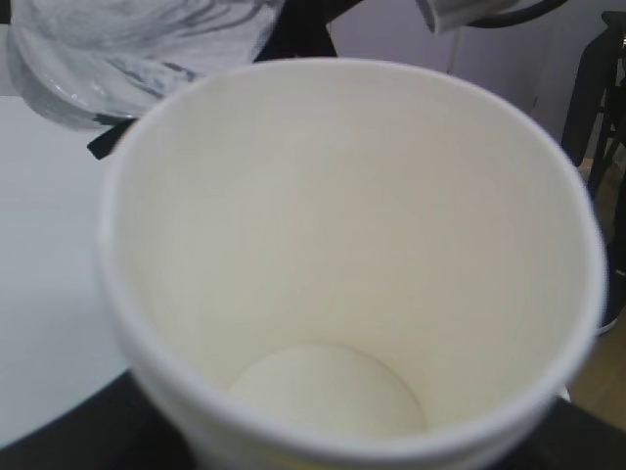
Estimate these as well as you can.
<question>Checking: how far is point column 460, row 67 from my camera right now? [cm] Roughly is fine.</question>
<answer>144 cm</answer>
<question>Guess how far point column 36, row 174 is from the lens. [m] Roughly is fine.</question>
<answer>0.43 m</answer>
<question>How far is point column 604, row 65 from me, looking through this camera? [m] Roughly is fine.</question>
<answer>1.00 m</answer>
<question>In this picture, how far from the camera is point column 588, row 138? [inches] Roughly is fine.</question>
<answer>42 in</answer>
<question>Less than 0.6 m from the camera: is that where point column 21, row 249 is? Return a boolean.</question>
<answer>true</answer>
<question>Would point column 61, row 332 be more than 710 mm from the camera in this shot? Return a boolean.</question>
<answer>false</answer>
